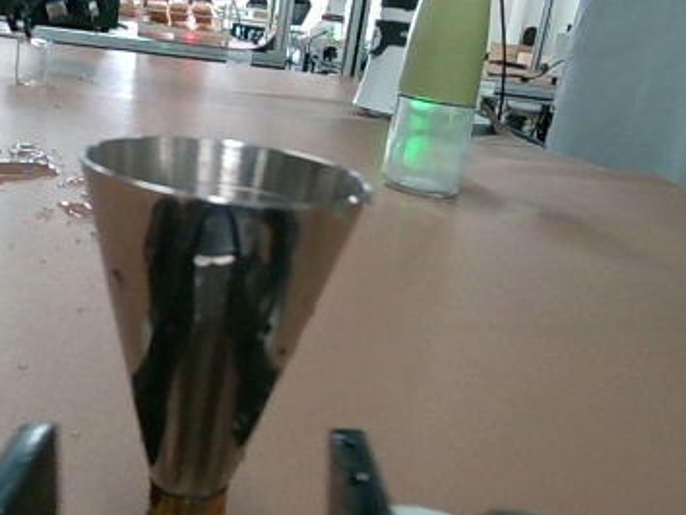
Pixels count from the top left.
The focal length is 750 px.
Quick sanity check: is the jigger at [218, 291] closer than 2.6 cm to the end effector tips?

no

